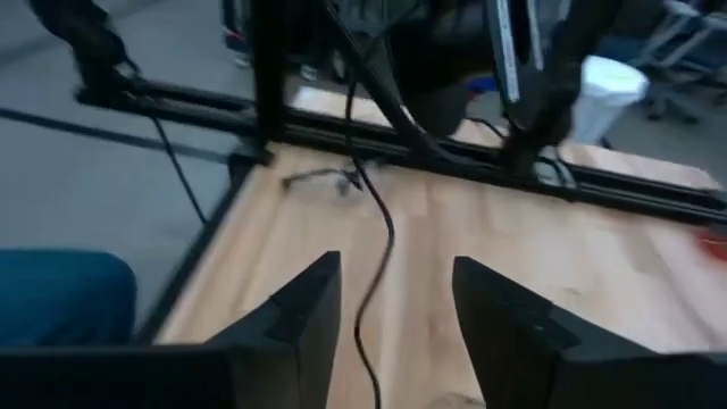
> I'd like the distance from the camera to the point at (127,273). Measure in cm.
approx. 50.9 cm
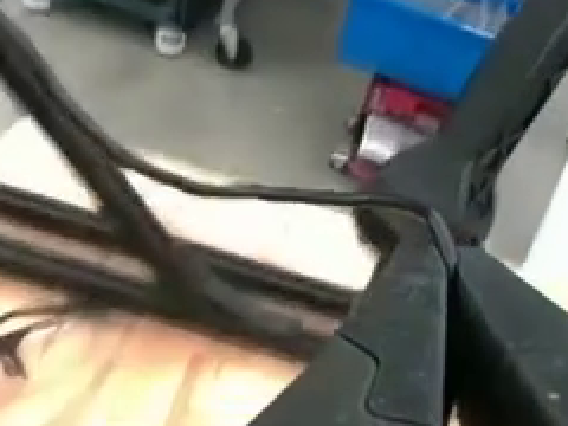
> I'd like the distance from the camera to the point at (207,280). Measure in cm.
approx. 54.9 cm
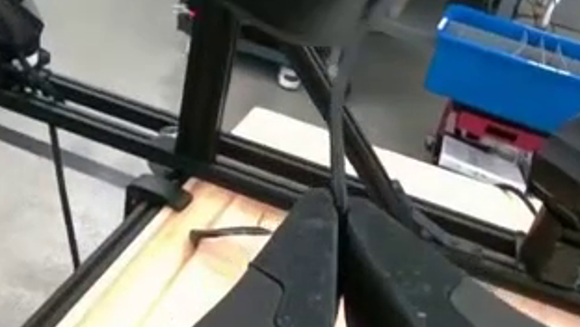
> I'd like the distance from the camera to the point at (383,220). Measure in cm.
approx. 9.4 cm
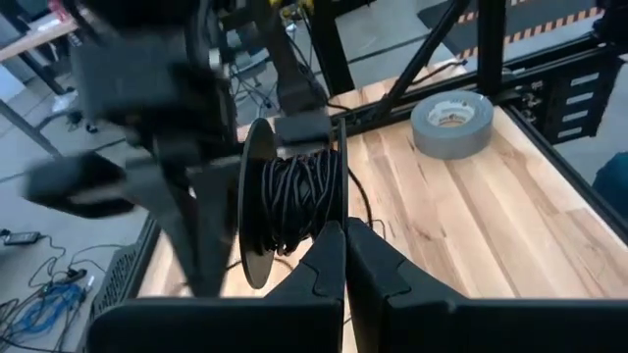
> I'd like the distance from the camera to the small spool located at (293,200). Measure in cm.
approx. 12.8 cm
